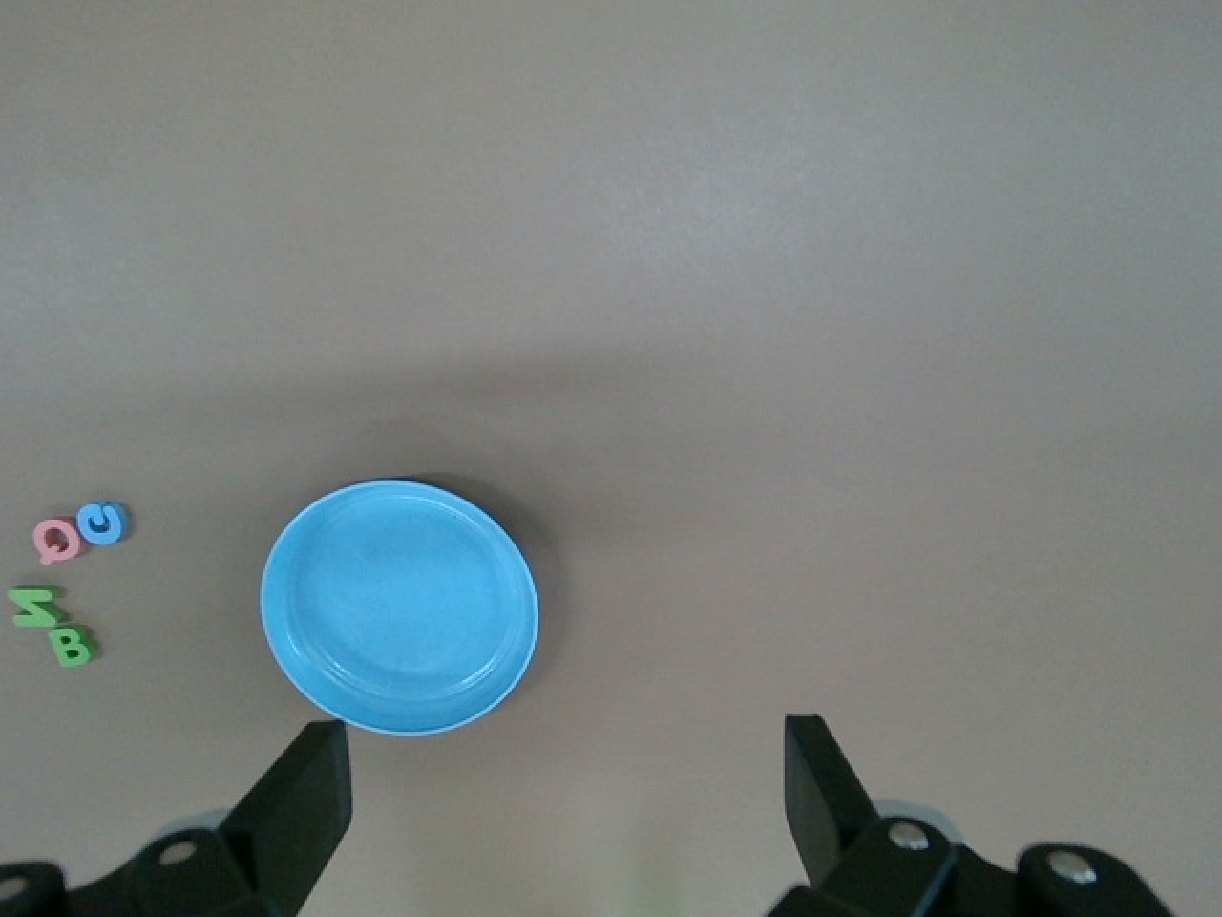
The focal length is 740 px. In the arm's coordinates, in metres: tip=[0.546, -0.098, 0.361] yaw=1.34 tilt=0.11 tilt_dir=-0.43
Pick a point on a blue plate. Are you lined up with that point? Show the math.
Blue plate: at (401, 602)
Where the gripper would land: (606, 428)
Error right in the image ≈ -0.153 m
Error up in the image ≈ -0.130 m
Image right, in the arm's axes = (cos(yaw), sin(yaw)) = (cos(1.34), sin(1.34)) = (0.229, 0.973)
Image up, in the arm's axes = (-sin(yaw), cos(yaw)) = (-0.973, 0.229)
Move = error right × image right + error up × image up = -0.153 × (0.229, 0.973) + (-0.130) × (-0.973, 0.229) = (0.091, -0.179) m
New position = tip + move = (0.546, -0.098) + (0.091, -0.179) = (0.637, -0.277) m
Length of the move = √(0.091² + (-0.179)²) = 0.201 m
Lined up (within 0.02 m)? 0.201 ≥ 0.02, so no
